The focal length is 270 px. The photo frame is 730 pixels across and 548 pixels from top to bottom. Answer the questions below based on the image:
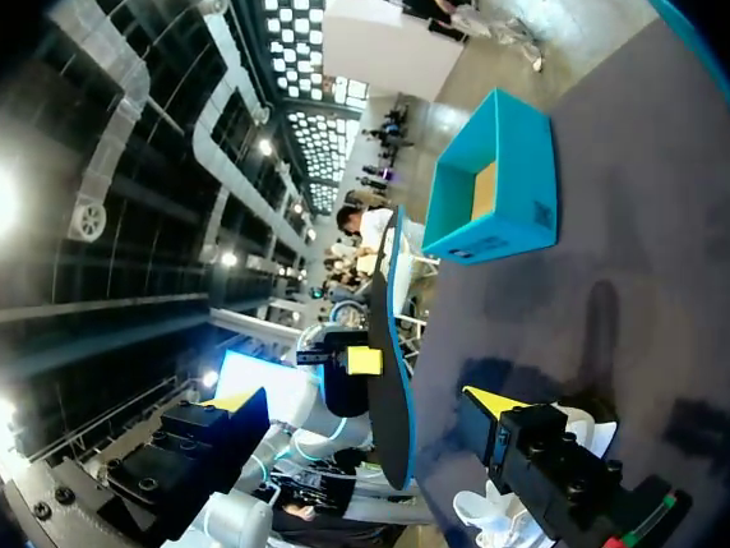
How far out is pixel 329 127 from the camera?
6978 mm

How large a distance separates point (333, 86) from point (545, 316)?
24.987ft

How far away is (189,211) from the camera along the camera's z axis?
4662 mm

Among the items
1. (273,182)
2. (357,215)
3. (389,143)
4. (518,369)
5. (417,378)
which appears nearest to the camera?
(518,369)

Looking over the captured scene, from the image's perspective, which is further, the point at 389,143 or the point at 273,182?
the point at 273,182

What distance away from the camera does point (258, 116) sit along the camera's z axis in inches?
223.65

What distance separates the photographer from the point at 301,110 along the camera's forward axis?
264.13 inches

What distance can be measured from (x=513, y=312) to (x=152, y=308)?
588.3cm

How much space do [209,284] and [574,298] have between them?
22.931 ft

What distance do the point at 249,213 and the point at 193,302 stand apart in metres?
2.857

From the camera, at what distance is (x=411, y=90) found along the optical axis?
4.947 metres

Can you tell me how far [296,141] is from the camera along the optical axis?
23.974 feet

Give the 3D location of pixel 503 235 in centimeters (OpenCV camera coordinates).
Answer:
(24.4, -7.1, 42.8)

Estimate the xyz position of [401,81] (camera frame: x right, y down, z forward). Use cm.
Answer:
(78.5, -426.0, 476.8)

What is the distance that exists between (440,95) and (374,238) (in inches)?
180.78

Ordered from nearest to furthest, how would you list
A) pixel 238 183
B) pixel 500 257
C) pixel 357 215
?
pixel 500 257 < pixel 357 215 < pixel 238 183

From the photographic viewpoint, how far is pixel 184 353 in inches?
202.06

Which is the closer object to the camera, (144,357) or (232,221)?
(144,357)

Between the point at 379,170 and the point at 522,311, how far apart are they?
7.341m

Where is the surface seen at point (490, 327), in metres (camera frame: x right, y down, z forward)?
(0.272, 0.112, 0.528)

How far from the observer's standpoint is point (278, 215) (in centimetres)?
775.5

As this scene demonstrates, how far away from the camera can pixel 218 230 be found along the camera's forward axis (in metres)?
5.834

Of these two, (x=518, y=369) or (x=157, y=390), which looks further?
(x=157, y=390)
